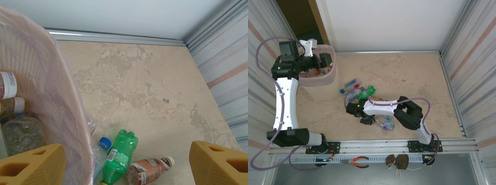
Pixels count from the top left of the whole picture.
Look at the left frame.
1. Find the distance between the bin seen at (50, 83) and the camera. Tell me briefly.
Roughly 20.6 cm.
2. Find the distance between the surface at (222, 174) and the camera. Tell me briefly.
Roughly 6.5 cm.
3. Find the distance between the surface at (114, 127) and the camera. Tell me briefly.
Roughly 52.1 cm.
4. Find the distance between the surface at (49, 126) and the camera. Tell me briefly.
Roughly 24.8 cm.
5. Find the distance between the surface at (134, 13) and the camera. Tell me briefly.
Roughly 69.9 cm.
